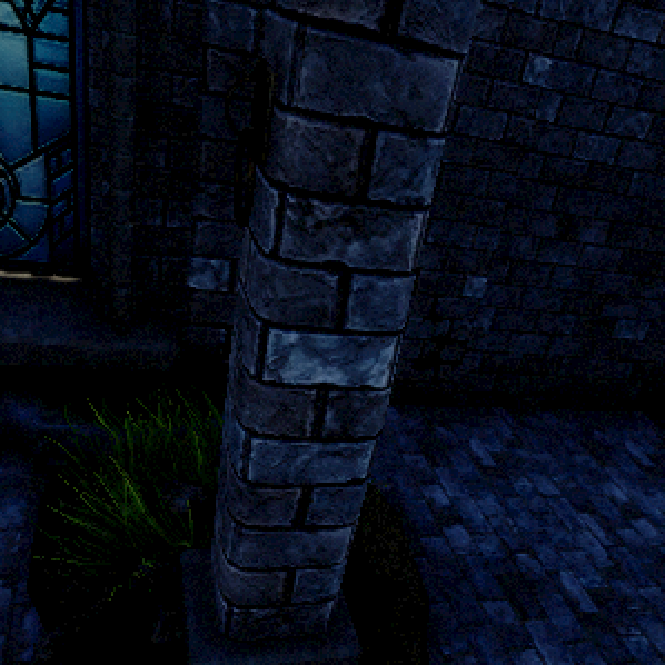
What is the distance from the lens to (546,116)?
5108 millimetres

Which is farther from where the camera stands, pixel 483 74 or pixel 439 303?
pixel 439 303

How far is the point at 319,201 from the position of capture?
2.06 meters

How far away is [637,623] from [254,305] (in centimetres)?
317

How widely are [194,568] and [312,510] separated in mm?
887

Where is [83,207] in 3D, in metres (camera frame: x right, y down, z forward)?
(-1.62, -0.76, 5.07)

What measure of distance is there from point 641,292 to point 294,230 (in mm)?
4705

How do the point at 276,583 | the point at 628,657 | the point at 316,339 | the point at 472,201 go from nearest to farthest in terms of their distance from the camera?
1. the point at 316,339
2. the point at 276,583
3. the point at 628,657
4. the point at 472,201

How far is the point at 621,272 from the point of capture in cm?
580

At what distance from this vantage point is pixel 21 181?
493 centimetres

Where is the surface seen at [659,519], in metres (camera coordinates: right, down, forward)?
(2.42, 1.39, 4.93)

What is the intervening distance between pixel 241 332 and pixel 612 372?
478cm

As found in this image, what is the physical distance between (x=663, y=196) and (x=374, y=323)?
4.25m

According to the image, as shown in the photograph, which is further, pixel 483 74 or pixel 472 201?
pixel 472 201

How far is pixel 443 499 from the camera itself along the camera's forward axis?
4.73 m

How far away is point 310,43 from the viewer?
1.91 m

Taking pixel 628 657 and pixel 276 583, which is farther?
pixel 628 657

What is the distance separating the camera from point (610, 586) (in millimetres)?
4153

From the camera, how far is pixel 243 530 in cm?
251

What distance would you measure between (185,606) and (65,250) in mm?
3037

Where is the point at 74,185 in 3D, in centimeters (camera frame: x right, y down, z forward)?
(-165, -89, 501)

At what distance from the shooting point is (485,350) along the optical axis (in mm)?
5827

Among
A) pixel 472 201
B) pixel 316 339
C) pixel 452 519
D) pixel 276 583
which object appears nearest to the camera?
pixel 316 339
